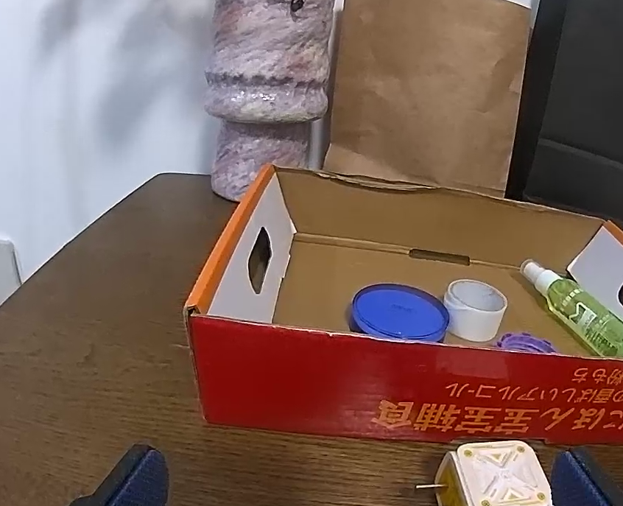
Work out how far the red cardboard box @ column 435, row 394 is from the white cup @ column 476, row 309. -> 11.0 cm
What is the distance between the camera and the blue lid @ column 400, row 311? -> 29.2 cm
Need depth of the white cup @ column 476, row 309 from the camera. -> 28.6 cm
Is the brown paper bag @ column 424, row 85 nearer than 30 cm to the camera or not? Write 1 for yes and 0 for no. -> 0
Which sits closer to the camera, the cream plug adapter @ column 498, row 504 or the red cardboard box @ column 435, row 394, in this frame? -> The cream plug adapter
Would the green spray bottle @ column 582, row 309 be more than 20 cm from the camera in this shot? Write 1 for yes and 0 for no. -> 1
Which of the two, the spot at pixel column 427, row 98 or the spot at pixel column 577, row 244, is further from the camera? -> The spot at pixel column 427, row 98
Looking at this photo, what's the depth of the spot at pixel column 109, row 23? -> 51.2 cm
